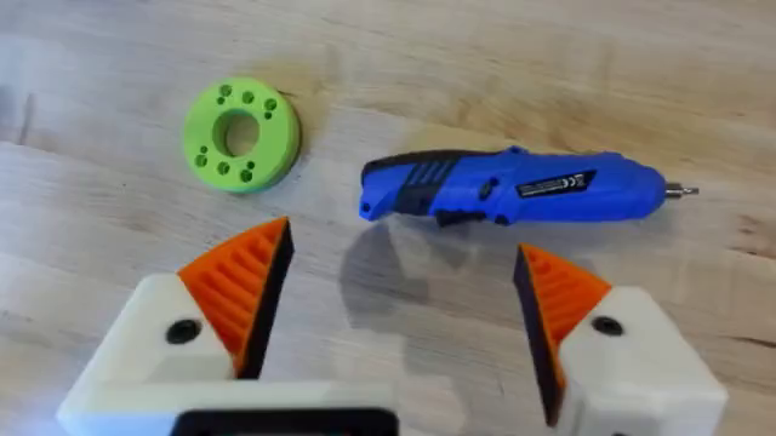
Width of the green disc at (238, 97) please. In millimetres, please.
about 90mm

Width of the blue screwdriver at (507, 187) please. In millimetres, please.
about 47mm

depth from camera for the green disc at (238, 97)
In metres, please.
about 0.340m

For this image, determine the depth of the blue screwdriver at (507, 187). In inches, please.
about 11.3in

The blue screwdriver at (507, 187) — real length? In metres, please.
about 0.215m

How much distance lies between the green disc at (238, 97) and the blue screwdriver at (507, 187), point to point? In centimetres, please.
about 21.2cm

